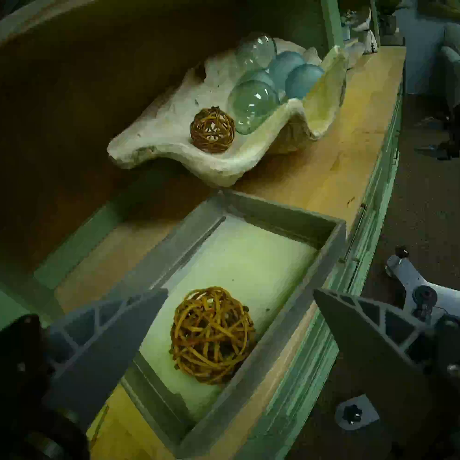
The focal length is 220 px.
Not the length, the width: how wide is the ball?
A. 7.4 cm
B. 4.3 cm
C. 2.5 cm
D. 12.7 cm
A
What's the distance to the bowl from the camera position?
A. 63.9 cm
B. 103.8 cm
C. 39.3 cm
C
